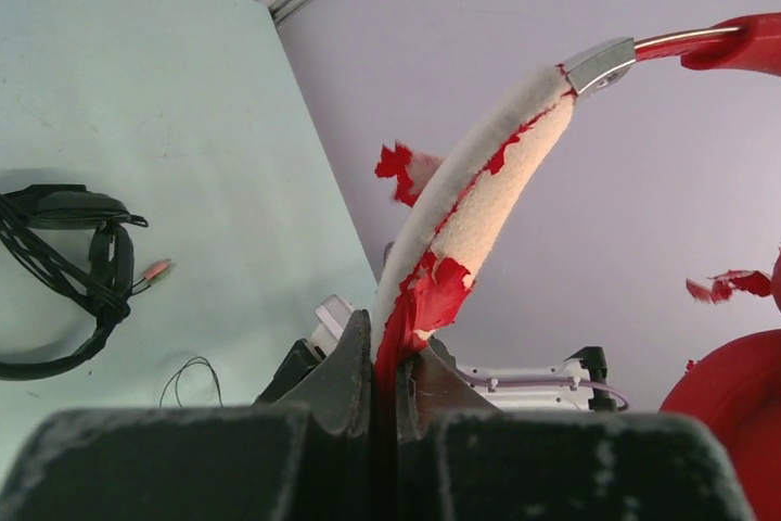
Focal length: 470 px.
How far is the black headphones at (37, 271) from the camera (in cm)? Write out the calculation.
Real size ≈ 17.8 cm
Opposite edges: (37, 185), (37, 378)
Size in pixels = 378 - 185 = 193 px
Depth = focal length × real size / size in pixels = 470 × 17.8 / 193 = 43.3 cm
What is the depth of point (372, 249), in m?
1.00
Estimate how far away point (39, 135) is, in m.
0.49
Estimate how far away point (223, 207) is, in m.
0.68
